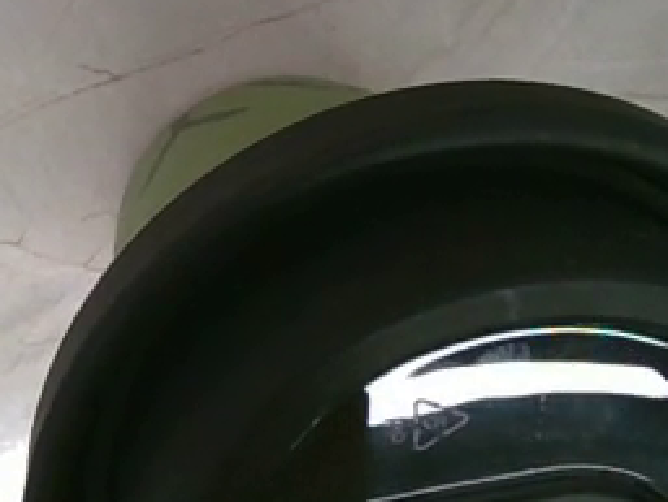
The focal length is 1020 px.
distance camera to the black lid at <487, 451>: 9 centimetres
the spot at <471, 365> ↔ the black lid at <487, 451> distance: 1 centimetre
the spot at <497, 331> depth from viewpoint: 8 centimetres
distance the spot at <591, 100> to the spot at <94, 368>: 5 centimetres
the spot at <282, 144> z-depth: 9 centimetres
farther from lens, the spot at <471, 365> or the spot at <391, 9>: The spot at <391, 9>
